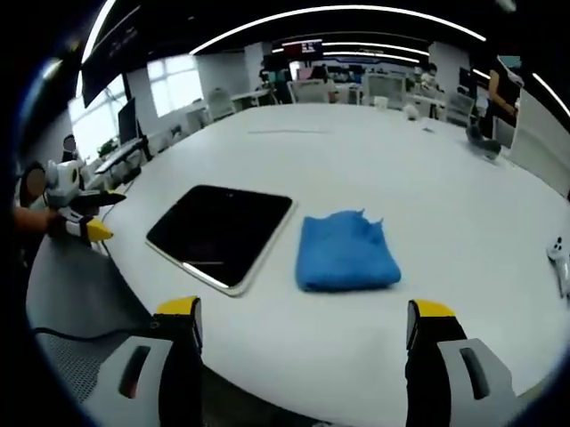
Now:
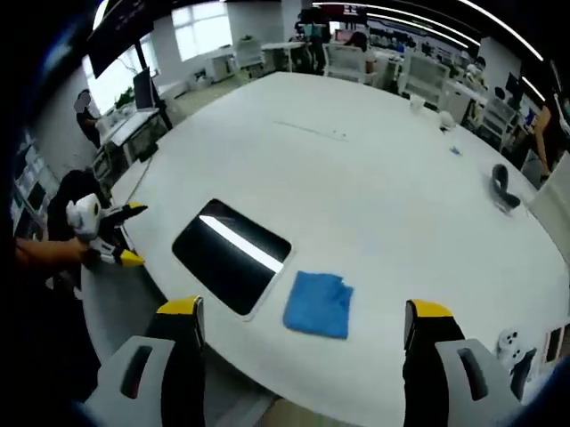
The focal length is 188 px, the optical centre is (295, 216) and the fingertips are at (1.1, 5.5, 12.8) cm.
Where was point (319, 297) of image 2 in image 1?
[340, 237]
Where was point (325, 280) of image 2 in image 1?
[340, 218]
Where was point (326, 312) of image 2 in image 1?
[356, 254]
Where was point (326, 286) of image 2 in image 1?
[344, 223]
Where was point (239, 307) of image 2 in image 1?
[227, 276]
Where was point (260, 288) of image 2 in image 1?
[257, 248]
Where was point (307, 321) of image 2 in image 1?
[334, 270]
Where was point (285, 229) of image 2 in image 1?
[283, 192]
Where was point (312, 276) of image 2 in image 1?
[321, 220]
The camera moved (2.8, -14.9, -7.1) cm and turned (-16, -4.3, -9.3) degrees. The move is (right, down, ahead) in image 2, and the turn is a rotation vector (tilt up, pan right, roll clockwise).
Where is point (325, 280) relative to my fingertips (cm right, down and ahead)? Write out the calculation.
In image 1: (340, 218)
Lens distortion: small
With the camera's turn undone = (340, 218) rotated by (16, 4.3, 9.3) degrees = (360, 173)
Disparity in y = 173 − 280 = -107 px
Pixels from centre = 173 − 216 = -43 px
Depth = (focal length × move down − pixels from centre × move ahead) / disparity = (188 × (-14.9) − (-43) × (-7.1)) / (-107) = (-2801.2 − 305.3) / (-107) = -3106.5 / (-107) = 29.0 cm
Right of the camera ≈ 4.9 cm
Down from the camera ≈ 10.4 cm
From the fingertips = (right, down, depth) − fingertips = (4.9, 10.4, 29.0) − (1.1, 5.5, 12.8) = (3.8, 4.9, 16.2) cm
Would the fingertips close on that exact spot? no
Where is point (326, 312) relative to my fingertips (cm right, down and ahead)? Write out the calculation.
In image 1: (356, 254)
Lens distortion: too large to triangulate
Depth by eye ≈ 25.4 cm
Right of the camera ≈ 4.7 cm
Down from the camera ≈ 14.5 cm
From the fingertips = (right, down, depth) − fingertips = (4.7, 14.5, 25.4) − (1.1, 5.5, 12.8) = (3.6, 9.0, 12.6) cm
Would the fingertips close on that exact spot? no
